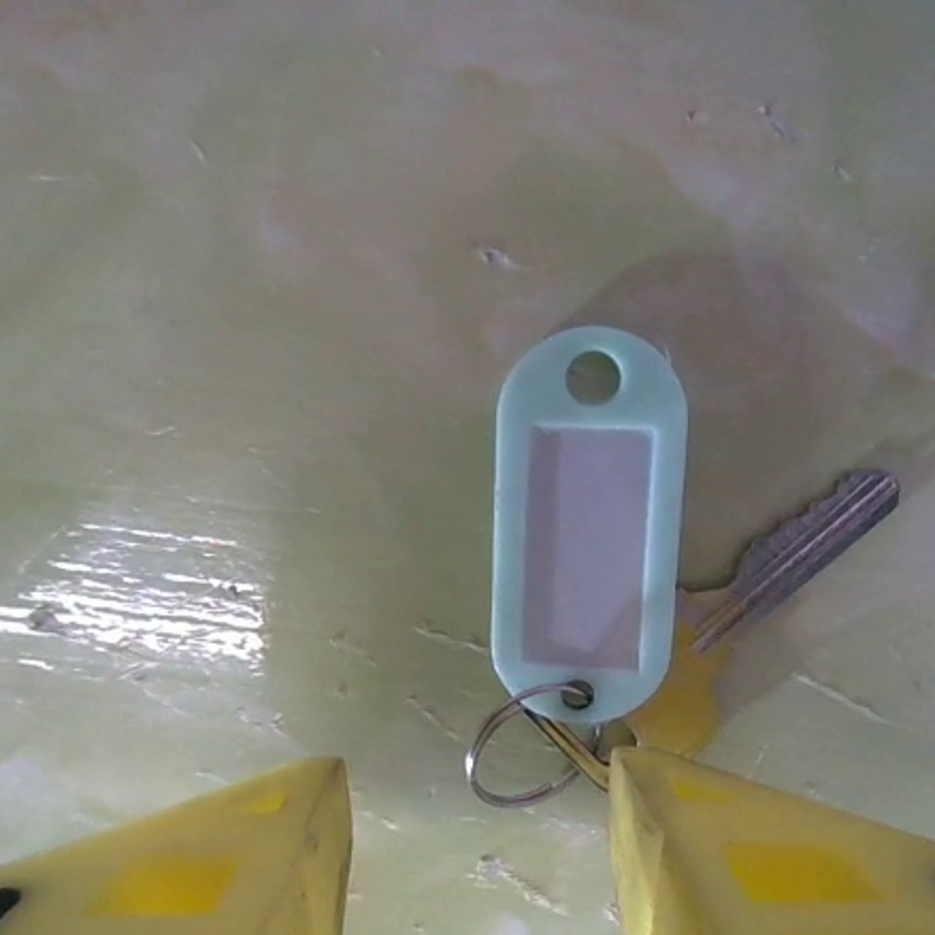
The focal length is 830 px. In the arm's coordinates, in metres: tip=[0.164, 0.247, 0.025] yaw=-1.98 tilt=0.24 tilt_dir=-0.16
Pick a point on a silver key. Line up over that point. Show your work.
Silver key: pixel (816, 539)
Spot straight below the gripper: (485, 723)
Gap right in the image ≈ 0.041 m
Gap up in the image ≈ 0.026 m
Image right, in the arm's axes = (cos(yaw), sin(yaw)) = (cos(-1.98), sin(-1.98)) = (-0.398, -0.917)
Image up, in the arm's axes = (-sin(yaw), cos(yaw)) = (0.917, -0.398)
Move = gap right · image right + gap up · image up = 0.041 · (-0.398, -0.917) + 0.026 · (0.917, -0.398) = (0.008, -0.048) m
New position = tip + move = (0.164, 0.247) + (0.008, -0.048) = (0.172, 0.199) m
Distance to move = √(0.008² + (-0.048)²) = 0.049 m
Lined up before the move (within 0.02 m)? 0.049 ≥ 0.02, so no
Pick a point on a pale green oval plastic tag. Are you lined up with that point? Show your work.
Pale green oval plastic tag: pixel (591, 516)
Spot straight below the gripper: (485, 723)
Gap right in the image ≈ 0.014 m
Gap up in the image ≈ 0.029 m
Image right, in the arm's axes = (cos(yaw), sin(yaw)) = (cos(-1.98), sin(-1.98)) = (-0.398, -0.917)
Image up, in the arm's axes = (-sin(yaw), cos(yaw)) = (0.917, -0.398)
Move = gap right · image right + gap up · image up = 0.014 · (-0.398, -0.917) + 0.029 · (0.917, -0.398) = (0.021, -0.024) m
New position = tip + move = (0.164, 0.247) + (0.021, -0.024) = (0.185, 0.223) m
Distance to move = √(0.021² + (-0.024)²) = 0.032 m
Lined up (within 0.02 m)? 0.032 ≥ 0.02, so no
